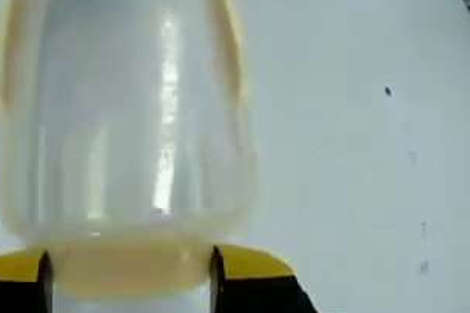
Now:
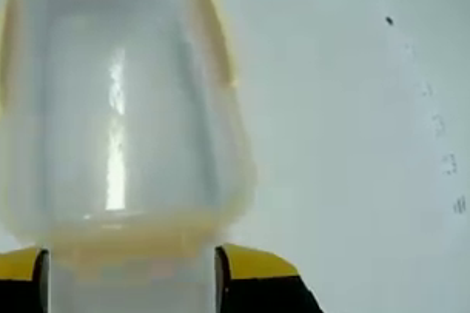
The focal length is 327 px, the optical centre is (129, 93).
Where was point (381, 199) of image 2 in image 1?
[349, 246]
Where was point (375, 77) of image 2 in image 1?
[359, 135]
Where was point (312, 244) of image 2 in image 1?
hidden
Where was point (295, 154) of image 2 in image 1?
[282, 206]
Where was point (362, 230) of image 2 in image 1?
[330, 272]
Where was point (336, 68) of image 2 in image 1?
[327, 126]
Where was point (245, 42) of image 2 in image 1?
[251, 96]
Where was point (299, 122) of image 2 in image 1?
[289, 176]
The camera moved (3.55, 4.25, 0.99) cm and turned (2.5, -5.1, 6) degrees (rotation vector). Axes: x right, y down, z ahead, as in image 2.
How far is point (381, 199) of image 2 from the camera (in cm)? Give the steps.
Match in image 1: (349, 246)
Lens distortion: too large to triangulate
Depth ≈ 18.3 cm
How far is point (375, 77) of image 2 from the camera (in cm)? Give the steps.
Match in image 1: (359, 135)
Lens distortion: too large to triangulate
Depth ≈ 23.4 cm
